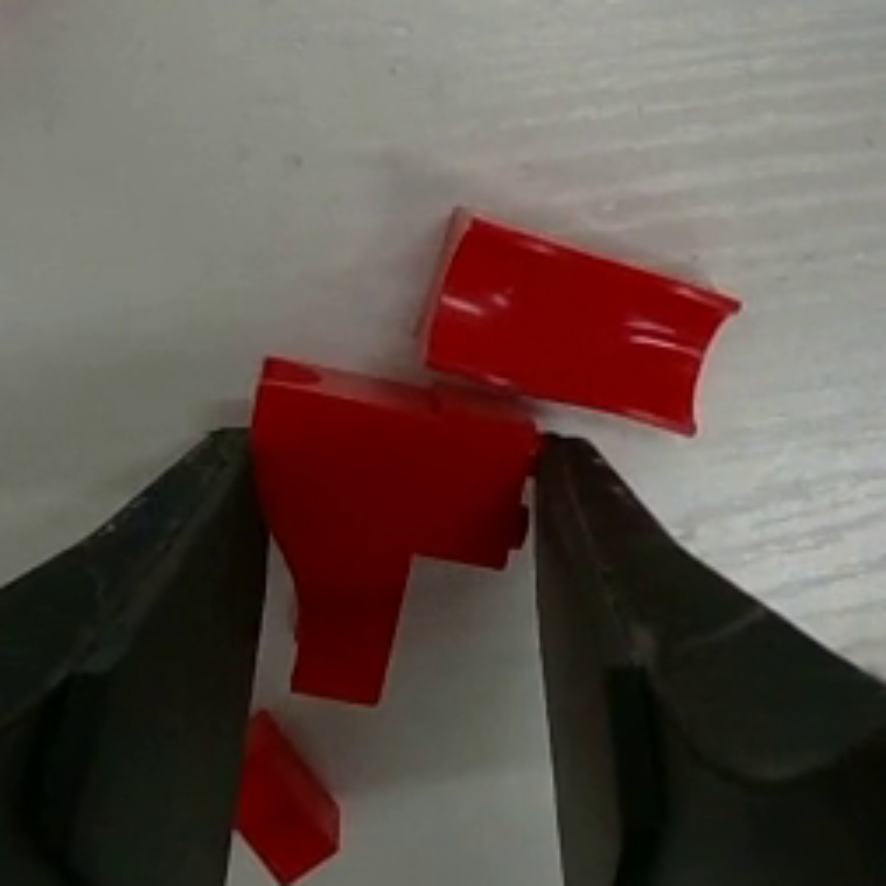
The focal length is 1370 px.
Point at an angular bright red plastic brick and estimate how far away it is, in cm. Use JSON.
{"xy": [562, 323], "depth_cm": 14.2}
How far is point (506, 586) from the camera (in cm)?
15.7
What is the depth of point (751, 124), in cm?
15.2
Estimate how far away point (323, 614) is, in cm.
14.5
